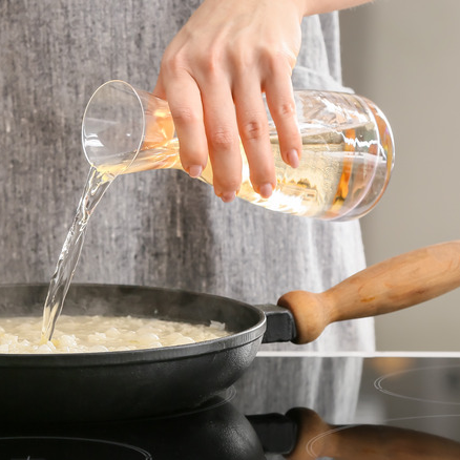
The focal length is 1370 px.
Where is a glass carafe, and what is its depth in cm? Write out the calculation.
Position in the image: (298, 191)
Edges: (82, 126), (393, 164)
Apparent span = √((393 - 82)² + (164 - 126)²) = 313 px
Real span ≈ 21.6 cm
Distance = focal length × real span / apparent span = 1370 × 21.6 / 313 = 94.5 cm
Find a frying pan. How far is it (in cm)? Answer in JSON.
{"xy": [121, 369], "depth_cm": 79.2}
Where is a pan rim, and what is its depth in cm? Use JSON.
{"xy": [47, 358], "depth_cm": 77.9}
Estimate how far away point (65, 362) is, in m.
0.780
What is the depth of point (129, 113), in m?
0.882
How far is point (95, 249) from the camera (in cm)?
119.3
